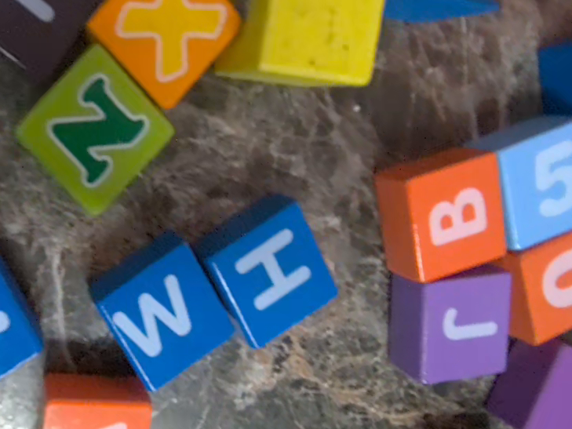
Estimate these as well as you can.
(1) Is pixel (355, 305) further back in the scene than pixel (56, 24)? Write 1 for yes and 0 for no.
Solution: 1
(2) How far is it from pixel (203, 299) over to pixel (431, 115), in cm? Number only.
Solution: 9.1
(3) how far between pixel (204, 296) and pixel (56, 24)
Answer in cm. Number only.
Solution: 7.7
(4) Which of pixel (203, 299) and pixel (431, 115) is the camera farther from?
Solution: pixel (431, 115)
(5) How far away does pixel (204, 296) sit from the point where this was shot, in cm? Number only.
Solution: 14.6
(6) Tell me how far into the scene pixel (176, 365) sits, measured from the camera. Answer in cm. Number only.
Solution: 14.6
